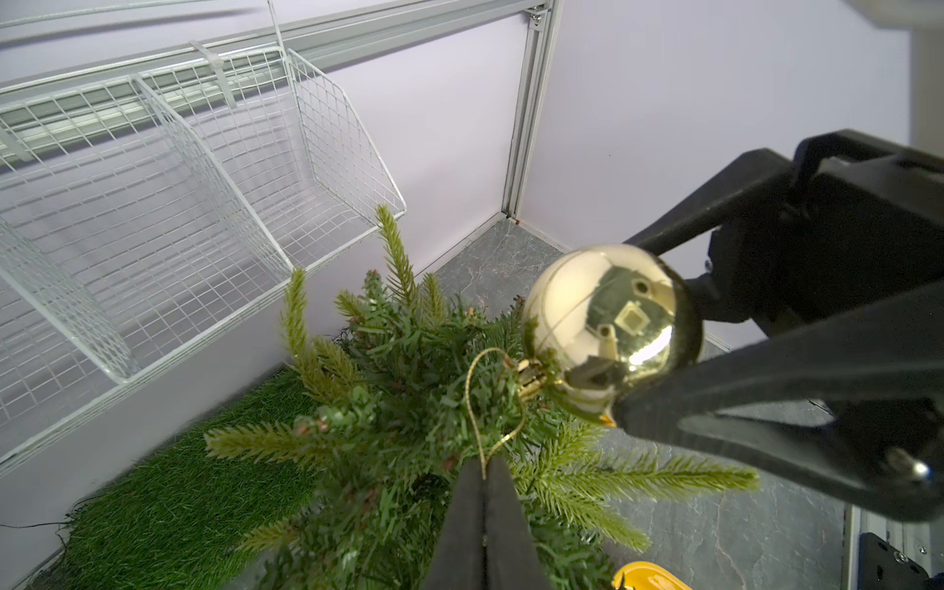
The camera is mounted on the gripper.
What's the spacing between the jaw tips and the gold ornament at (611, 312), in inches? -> 2.3 inches.
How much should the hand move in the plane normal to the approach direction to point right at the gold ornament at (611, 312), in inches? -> 1.5 inches right, then 1.7 inches up.
